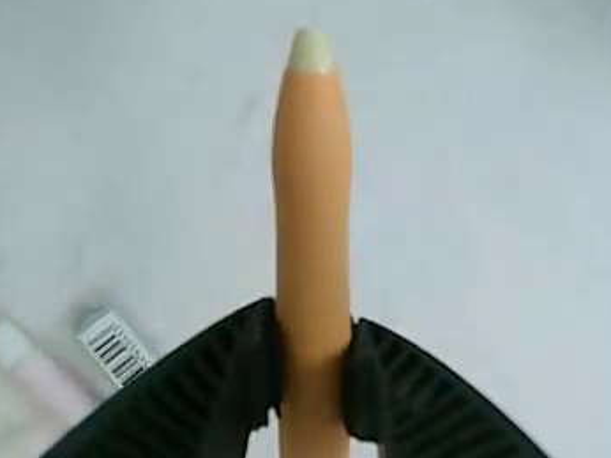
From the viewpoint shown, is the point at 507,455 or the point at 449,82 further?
the point at 449,82

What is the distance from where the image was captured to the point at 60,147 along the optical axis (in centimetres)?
28.0

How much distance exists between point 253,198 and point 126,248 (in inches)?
1.91

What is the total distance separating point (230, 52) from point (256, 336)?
0.618 ft

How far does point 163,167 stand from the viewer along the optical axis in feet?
0.944

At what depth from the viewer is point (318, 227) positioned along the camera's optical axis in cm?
12.6

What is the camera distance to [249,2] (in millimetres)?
300

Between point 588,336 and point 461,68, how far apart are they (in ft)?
0.398

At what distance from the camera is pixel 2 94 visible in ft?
0.909

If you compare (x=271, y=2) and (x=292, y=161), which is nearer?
(x=292, y=161)

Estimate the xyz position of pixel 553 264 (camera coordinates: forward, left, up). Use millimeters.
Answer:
(322, -101, -14)

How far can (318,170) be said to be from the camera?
0.122m

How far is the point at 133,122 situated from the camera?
0.287 meters

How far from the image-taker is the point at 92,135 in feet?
0.929

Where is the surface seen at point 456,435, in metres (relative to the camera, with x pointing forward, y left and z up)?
(0.104, -0.020, -0.027)

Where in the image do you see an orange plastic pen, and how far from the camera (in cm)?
(309,184), 12.3 cm

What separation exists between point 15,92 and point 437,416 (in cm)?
21.8
